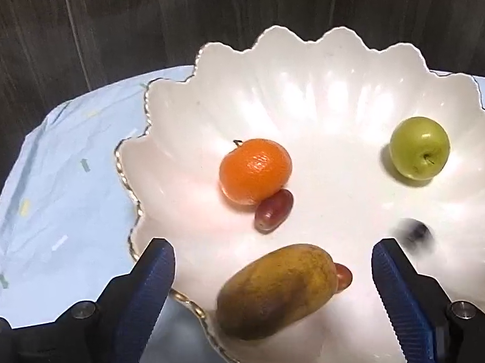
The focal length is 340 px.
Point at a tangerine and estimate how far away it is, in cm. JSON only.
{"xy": [254, 170], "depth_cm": 20.0}
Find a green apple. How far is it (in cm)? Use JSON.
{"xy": [418, 142], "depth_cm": 22.5}
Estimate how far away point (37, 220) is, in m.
0.202
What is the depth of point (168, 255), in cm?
10.5
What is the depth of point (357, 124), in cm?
29.0
